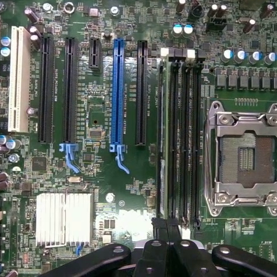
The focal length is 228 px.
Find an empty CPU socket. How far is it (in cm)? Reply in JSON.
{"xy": [247, 156], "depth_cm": 20.7}
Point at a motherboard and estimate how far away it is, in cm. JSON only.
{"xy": [98, 184], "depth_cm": 20.0}
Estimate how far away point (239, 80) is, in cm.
20.7
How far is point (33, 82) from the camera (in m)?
0.20
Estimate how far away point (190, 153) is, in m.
0.20
